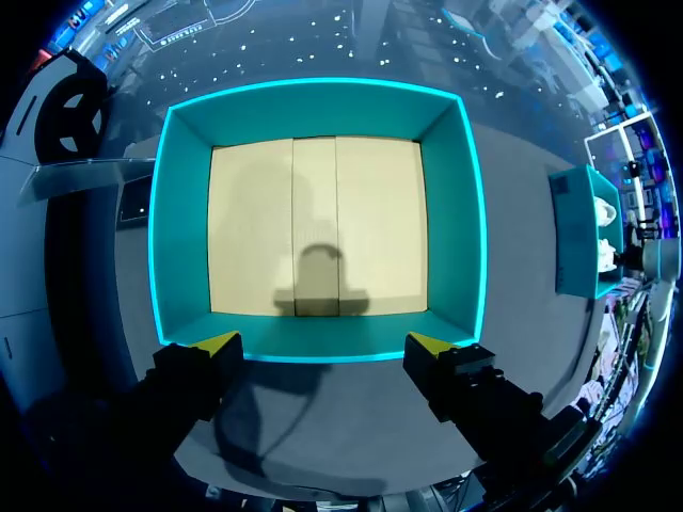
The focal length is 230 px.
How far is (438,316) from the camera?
302mm

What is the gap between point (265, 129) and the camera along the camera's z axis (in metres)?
0.288

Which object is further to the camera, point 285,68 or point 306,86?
point 285,68

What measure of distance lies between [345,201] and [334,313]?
0.554ft

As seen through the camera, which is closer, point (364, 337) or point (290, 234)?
point (364, 337)

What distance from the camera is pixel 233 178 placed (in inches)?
12.71

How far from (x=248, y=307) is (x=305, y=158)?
9.81 inches

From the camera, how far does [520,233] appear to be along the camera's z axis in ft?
1.146

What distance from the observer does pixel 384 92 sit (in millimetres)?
211

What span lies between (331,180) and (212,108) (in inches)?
8.04

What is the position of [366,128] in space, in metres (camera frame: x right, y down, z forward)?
(0.049, -0.192, 0.302)

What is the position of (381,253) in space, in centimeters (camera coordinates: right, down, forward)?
(7.2, -0.3, 33.6)

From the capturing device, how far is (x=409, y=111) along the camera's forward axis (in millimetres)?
247

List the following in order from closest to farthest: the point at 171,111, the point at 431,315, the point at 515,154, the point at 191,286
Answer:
the point at 171,111, the point at 191,286, the point at 431,315, the point at 515,154

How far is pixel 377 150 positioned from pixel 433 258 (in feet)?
0.626

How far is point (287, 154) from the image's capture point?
0.324 m

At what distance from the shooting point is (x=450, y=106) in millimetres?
213

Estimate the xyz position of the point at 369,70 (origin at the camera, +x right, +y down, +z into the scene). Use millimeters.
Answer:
(70, -360, 328)

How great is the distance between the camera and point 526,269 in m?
0.352

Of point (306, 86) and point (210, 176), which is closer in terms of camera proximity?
point (306, 86)

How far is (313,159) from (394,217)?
6.04 inches

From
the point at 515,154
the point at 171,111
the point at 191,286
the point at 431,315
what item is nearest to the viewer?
the point at 171,111

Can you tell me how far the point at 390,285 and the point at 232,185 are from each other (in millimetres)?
294
